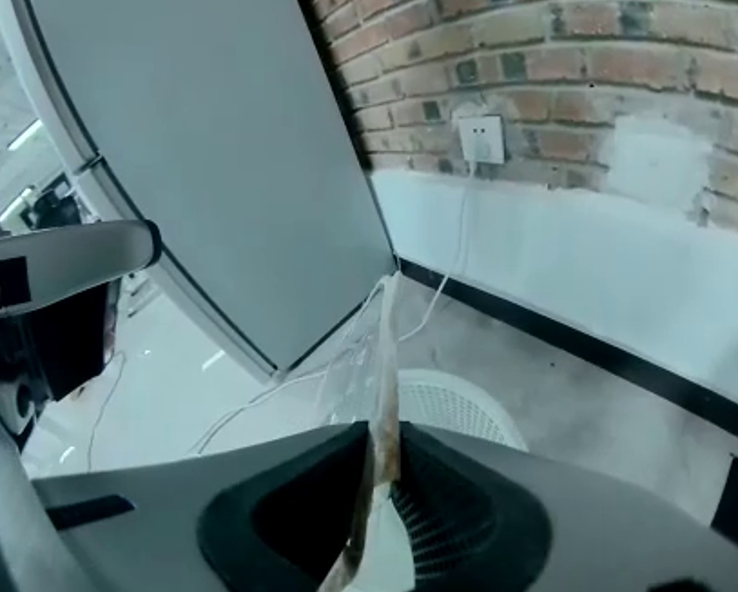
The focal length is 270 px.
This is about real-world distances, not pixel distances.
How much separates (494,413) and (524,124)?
43.6cm

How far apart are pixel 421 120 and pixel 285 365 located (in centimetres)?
71.3

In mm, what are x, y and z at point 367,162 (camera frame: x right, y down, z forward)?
(-8, -392, 754)

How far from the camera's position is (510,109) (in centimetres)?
36.0

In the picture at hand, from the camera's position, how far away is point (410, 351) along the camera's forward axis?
69.3 centimetres

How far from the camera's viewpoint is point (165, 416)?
83.8 cm

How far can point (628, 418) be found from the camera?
0.383 metres

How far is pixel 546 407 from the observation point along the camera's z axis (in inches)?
18.74

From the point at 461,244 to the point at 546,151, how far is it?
0.964ft

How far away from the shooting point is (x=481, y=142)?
1.442 feet

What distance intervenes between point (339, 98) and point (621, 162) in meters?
0.669

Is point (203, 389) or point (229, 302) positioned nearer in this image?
point (229, 302)

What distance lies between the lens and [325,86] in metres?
0.536

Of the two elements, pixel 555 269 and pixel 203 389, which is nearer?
pixel 555 269

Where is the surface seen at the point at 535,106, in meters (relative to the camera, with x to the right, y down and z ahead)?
(0.254, -0.292, 0.326)

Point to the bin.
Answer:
(461,407)

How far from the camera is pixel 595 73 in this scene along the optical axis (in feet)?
0.751

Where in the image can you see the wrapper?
(370, 360)

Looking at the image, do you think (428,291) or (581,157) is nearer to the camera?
(581,157)
